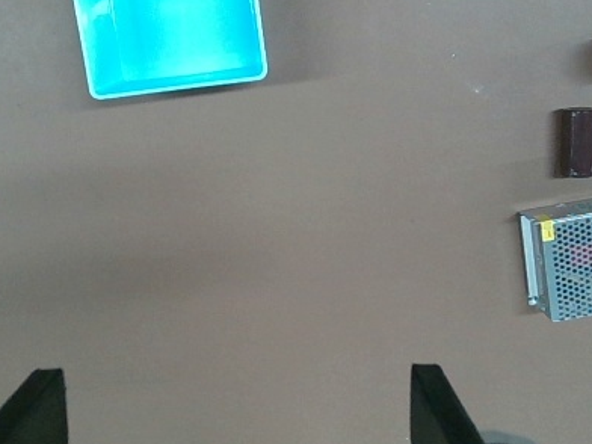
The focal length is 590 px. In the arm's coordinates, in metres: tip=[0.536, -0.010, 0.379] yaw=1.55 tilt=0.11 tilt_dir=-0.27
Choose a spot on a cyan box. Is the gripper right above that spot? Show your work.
Cyan box: at (166, 17)
Where the gripper would land: (278, 146)
Gap right in the picture ≈ -0.097 m
Gap up in the picture ≈ 0.119 m
Picture right, in the arm's axes = (cos(yaw), sin(yaw)) = (cos(1.55), sin(1.55)) = (0.021, 1.000)
Picture up, in the arm's axes = (-sin(yaw), cos(yaw)) = (-1.000, 0.021)
Move = gap right × picture right + gap up × picture up = -0.097 × (0.021, 1.000) + 0.119 × (-1.000, 0.021) = (-0.121, -0.095) m
New position = tip + move = (0.536, -0.010) + (-0.121, -0.095) = (0.415, -0.105) m
Distance to move = √((-0.121)² + (-0.095)²) = 0.154 m
Lined up (within 0.02 m)? 0.154 ≥ 0.02, so no
